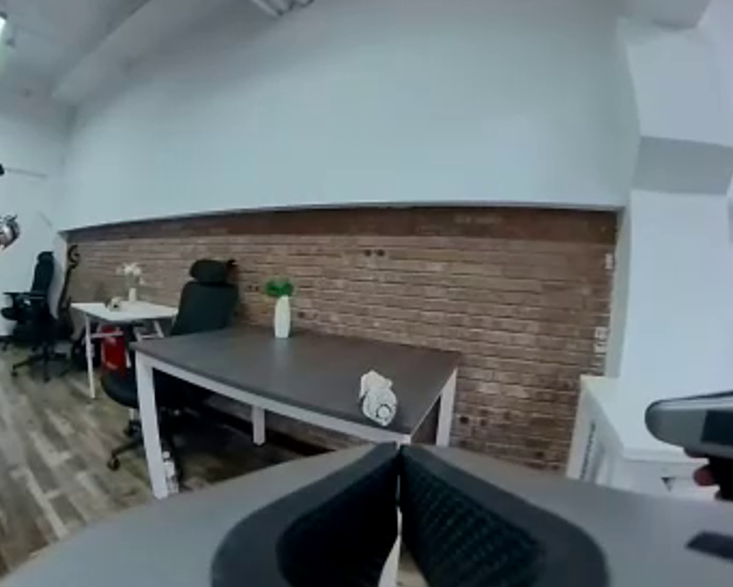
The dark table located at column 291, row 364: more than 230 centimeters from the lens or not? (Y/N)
N.
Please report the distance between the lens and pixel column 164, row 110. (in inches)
88.2 inches from the camera.
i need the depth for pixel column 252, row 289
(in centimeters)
Looks like 197.5 centimeters.
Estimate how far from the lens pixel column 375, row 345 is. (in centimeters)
Depth: 151.8 centimeters.
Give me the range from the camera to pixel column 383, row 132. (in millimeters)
Estimated at 1441 millimeters.
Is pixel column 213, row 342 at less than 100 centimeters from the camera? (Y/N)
N.
